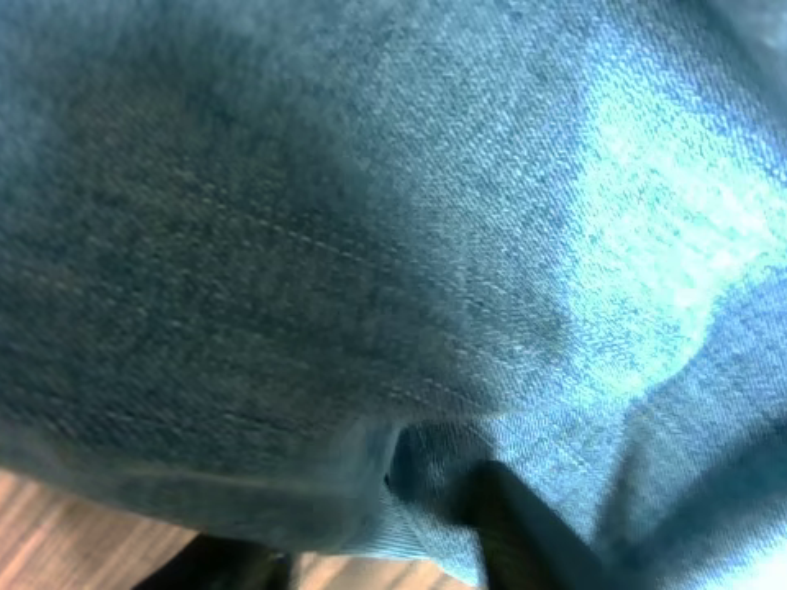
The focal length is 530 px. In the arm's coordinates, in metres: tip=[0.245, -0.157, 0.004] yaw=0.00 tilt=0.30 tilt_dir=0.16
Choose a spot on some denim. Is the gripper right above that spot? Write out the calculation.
Denim: pixel (310, 248)
Spot straight below the gripper: (378, 469)
Error right in the image ~ -0.010 m
Error up in the image ~ 0.042 m
Image right, in the arm's axes = (cos(yaw), sin(yaw)) = (cos(0.00), sin(0.00)) = (1.000, 0.000)
Image up, in the arm's axes = (-sin(yaw), cos(yaw)) = (0.000, 1.000)
Move = error right * image right + error up * image up = -0.010 * (1.000, 0.000) + 0.042 * (0.000, 1.000) = (-0.010, 0.042) m
Target = tip + move = (0.245, -0.157) + (-0.010, 0.042) = (0.235, -0.115) m
Distance to move = sqrt((-0.010)**2 + 0.042**2) = 0.043 m
Lined up (within 0.02 m)? 0.043 >= 0.02, so no
